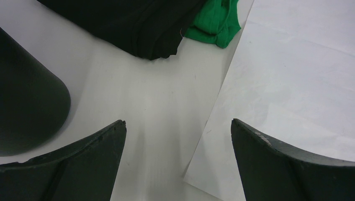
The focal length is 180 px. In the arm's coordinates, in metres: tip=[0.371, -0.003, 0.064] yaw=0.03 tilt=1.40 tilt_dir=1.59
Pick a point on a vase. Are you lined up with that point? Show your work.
Vase: pixel (29, 112)
Going straight down, the gripper lands at: (177, 142)
Gap right in the picture ≈ -0.127 m
Gap up in the picture ≈ 0.010 m
Picture right, in the arm's axes = (cos(yaw), sin(yaw)) = (cos(0.03), sin(0.03)) = (1.000, 0.030)
Picture up, in the arm's axes = (-sin(yaw), cos(yaw)) = (-0.030, 1.000)
Move = gap right × picture right + gap up × picture up = -0.127 × (1.000, 0.030) + 0.010 × (-0.030, 1.000) = (-0.127, 0.006) m
Goal = tip + move = (0.371, -0.003) + (-0.127, 0.006) = (0.244, 0.003) m
Length of the move = √((-0.127)² + 0.006²) = 0.127 m
Lined up (within 0.02 m)? 0.127 ≥ 0.02, so no
